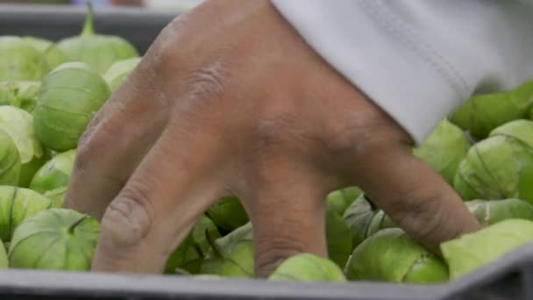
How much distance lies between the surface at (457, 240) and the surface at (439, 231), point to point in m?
0.022
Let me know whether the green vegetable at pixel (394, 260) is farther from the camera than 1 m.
no
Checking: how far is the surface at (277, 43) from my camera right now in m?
0.780
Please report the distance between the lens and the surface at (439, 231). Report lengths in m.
0.790
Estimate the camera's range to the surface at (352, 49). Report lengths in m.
0.772
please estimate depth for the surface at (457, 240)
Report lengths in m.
0.769
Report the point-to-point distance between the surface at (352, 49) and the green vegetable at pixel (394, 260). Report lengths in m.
0.099
